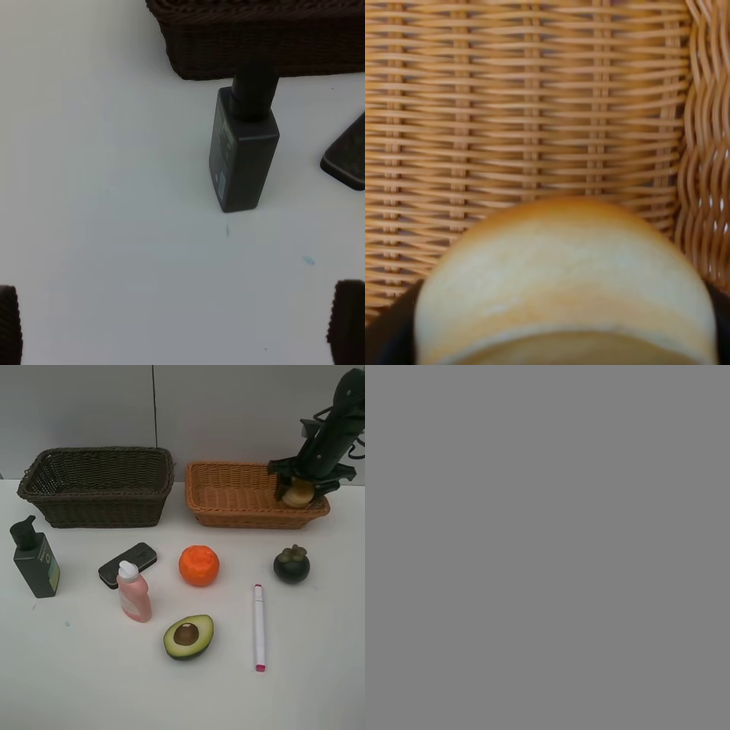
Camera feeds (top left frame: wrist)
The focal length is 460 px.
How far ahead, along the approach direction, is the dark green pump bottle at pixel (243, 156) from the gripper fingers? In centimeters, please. 22.7cm
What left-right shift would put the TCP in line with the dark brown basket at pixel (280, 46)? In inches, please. 4.7in right
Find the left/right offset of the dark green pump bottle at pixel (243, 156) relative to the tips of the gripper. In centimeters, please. 5.9cm right
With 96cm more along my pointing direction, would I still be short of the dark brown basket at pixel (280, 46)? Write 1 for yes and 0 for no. 0
